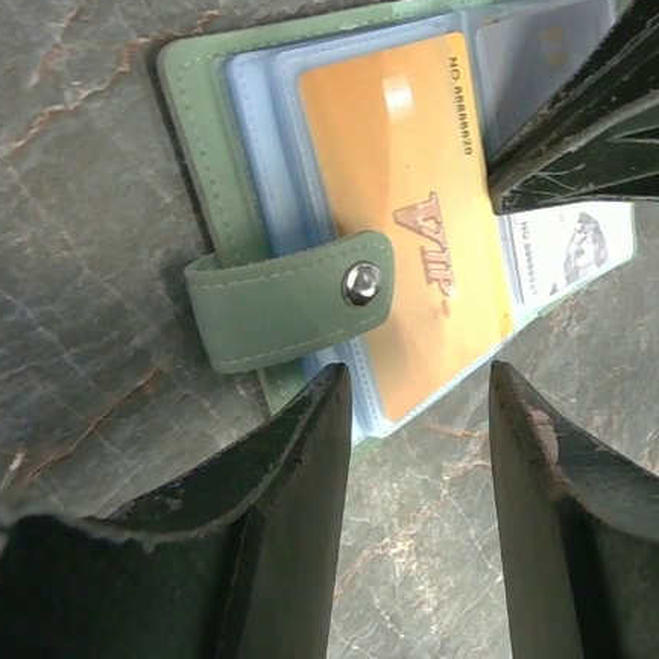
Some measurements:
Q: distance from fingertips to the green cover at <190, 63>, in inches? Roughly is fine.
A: around 3 in
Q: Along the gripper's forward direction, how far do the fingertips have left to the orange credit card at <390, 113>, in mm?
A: around 48 mm
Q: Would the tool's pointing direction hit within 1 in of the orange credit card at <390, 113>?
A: no
